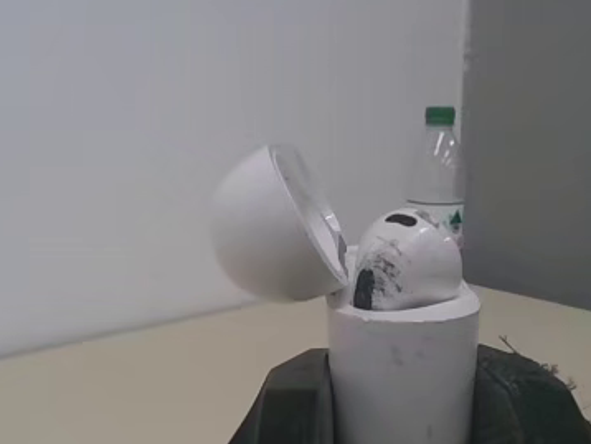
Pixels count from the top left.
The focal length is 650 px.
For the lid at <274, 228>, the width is 15 millimetres.
